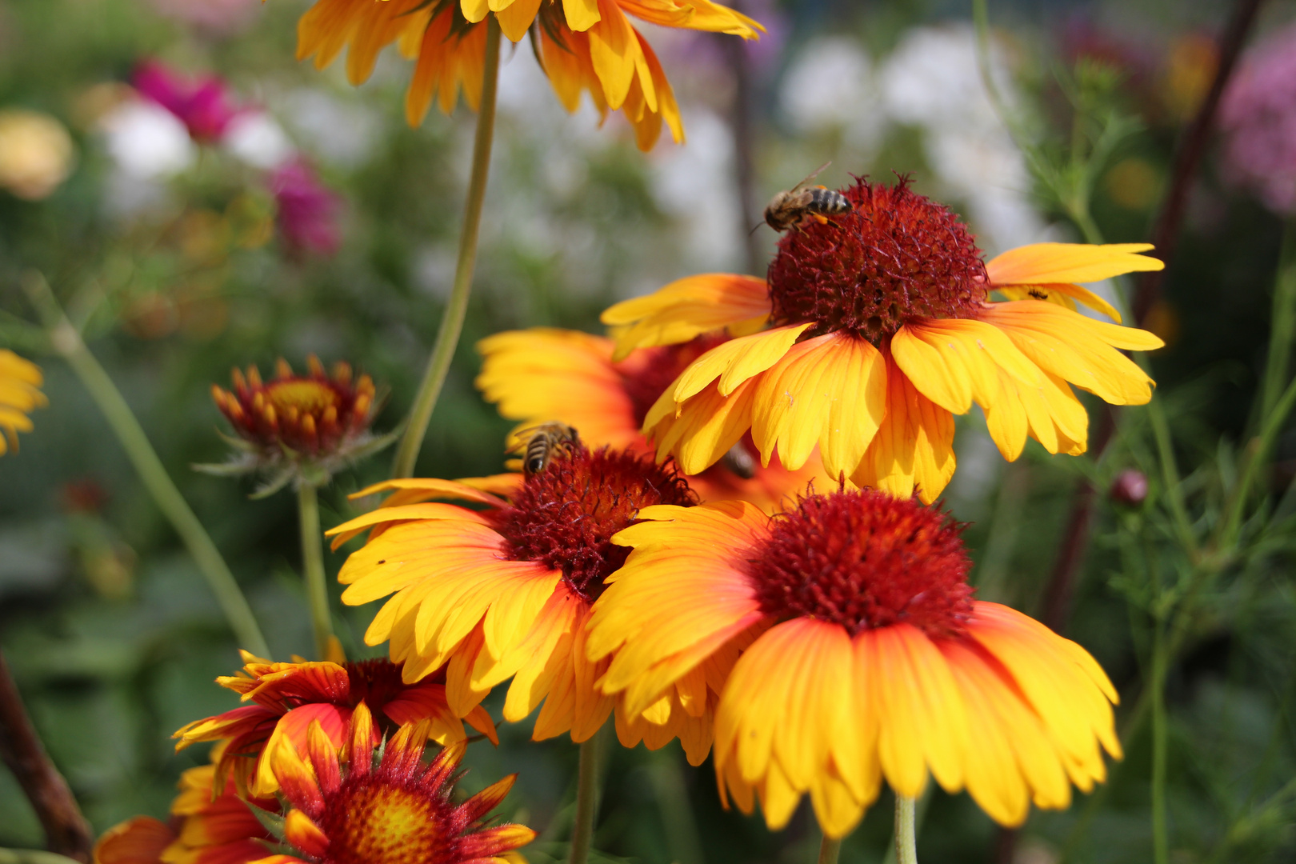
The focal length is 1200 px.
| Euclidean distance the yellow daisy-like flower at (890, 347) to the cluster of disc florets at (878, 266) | 0.6 inches. |
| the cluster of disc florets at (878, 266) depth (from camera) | 6.8 inches. |
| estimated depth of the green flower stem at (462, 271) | 6.8 inches. |
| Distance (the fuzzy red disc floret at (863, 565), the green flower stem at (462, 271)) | 2.8 inches. |
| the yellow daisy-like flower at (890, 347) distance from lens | 6.6 inches. |
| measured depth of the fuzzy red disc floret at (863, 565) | 5.7 inches. |
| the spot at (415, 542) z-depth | 6.3 inches. |
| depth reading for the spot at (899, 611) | 5.7 inches. |
